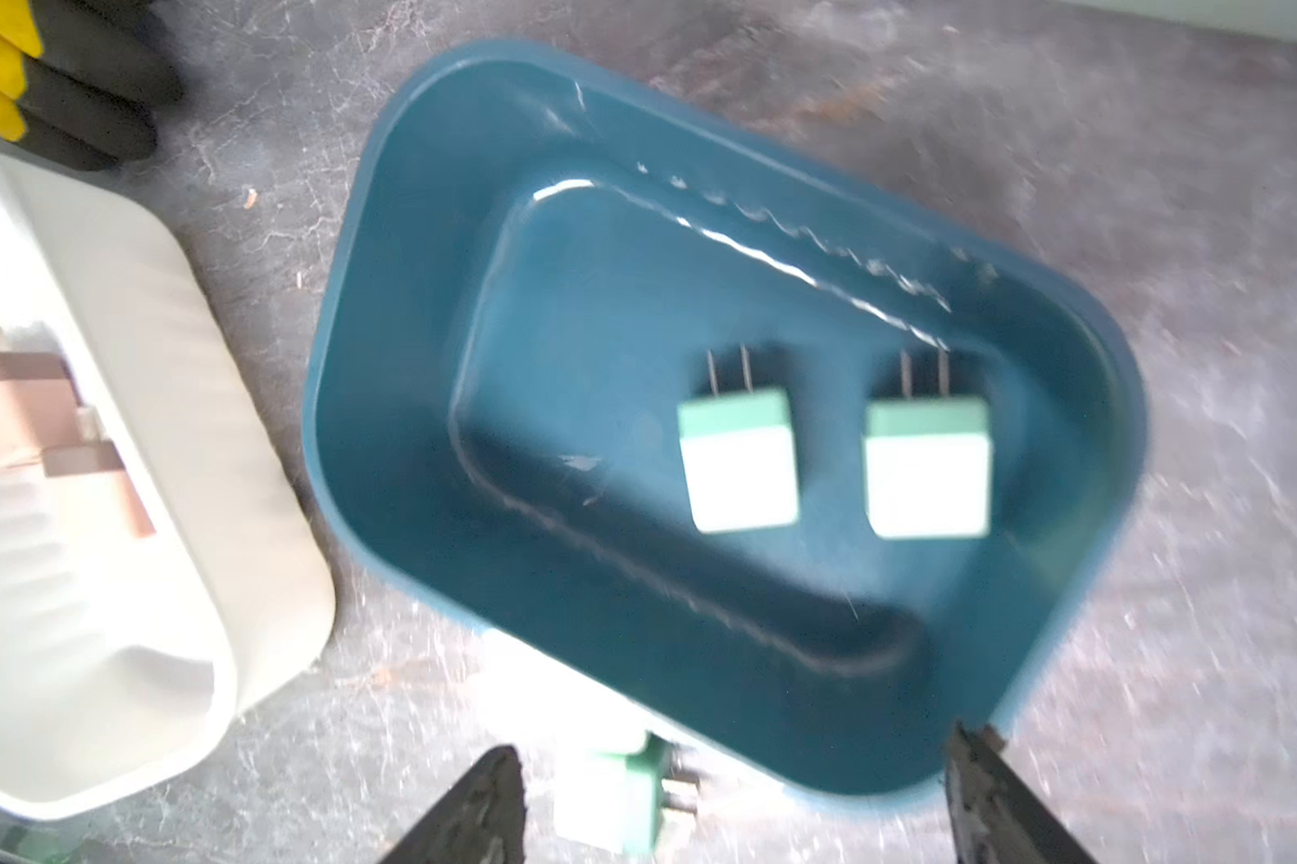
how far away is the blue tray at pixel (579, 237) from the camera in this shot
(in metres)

0.230 metres

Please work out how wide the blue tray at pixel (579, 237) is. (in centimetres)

16.5 centimetres

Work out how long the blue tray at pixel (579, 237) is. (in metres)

0.251 metres

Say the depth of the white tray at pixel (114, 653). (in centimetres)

29.2 centimetres

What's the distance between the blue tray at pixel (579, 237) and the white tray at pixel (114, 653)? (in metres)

0.325 metres

